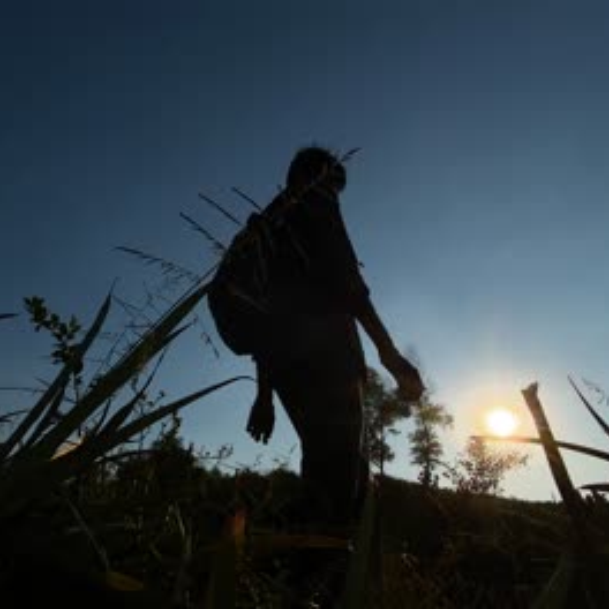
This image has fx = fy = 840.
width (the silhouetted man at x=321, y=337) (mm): 483
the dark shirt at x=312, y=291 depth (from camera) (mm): 3345
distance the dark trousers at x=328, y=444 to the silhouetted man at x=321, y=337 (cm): 40.7
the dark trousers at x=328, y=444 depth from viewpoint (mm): 3206
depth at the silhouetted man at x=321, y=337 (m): 3.277
